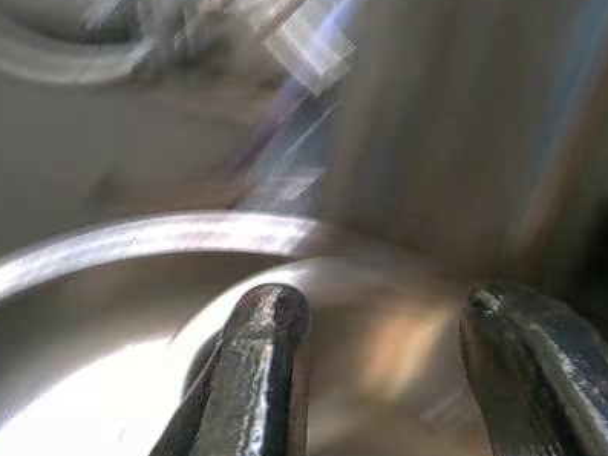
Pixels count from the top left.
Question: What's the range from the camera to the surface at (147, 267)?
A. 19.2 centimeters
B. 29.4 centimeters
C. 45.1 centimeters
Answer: A

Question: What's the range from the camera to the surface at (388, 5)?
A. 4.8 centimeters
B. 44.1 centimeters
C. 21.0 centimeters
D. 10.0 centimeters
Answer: C

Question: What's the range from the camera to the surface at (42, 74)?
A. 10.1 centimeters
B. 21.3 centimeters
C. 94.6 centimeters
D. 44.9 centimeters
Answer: D

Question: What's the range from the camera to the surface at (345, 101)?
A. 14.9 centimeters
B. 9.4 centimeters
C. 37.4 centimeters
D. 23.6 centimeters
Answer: D

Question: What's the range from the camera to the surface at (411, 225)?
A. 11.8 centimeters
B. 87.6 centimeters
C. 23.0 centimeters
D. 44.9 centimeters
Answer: C

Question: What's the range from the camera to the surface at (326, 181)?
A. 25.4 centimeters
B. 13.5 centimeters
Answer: A

